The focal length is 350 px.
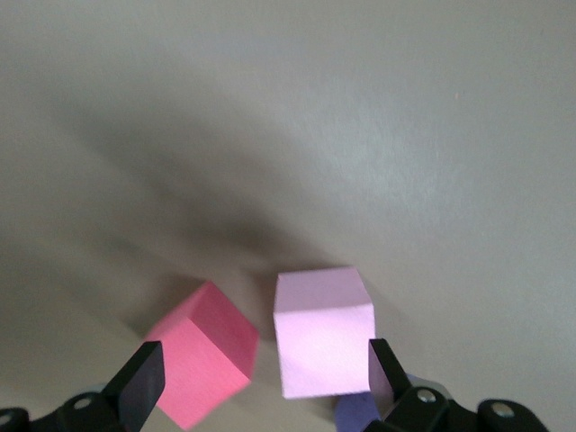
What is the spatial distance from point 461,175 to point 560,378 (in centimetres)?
19.5

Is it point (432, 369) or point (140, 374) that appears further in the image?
point (432, 369)

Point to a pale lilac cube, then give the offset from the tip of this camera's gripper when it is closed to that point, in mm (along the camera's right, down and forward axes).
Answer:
(324, 328), offset (32, 8, 46)

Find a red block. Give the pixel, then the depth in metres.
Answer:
(202, 355), 0.220 metres

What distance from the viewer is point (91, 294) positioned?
0.267 meters

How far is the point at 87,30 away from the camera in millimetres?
231

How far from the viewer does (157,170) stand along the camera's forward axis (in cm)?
25.0

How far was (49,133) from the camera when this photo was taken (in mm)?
244

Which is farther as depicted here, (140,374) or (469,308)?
(469,308)

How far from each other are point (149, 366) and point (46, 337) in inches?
7.90

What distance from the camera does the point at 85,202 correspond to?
253 millimetres

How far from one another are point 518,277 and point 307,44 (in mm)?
237

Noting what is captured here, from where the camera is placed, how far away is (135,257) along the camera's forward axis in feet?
0.860

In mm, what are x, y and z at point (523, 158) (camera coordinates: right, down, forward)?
(171, -43, 252)

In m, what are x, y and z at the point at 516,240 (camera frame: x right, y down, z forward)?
(0.173, 0.018, 0.264)

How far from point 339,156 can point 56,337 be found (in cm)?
26.2

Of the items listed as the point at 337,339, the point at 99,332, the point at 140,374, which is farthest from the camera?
the point at 99,332

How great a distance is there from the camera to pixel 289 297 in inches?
9.03

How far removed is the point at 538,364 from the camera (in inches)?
11.21
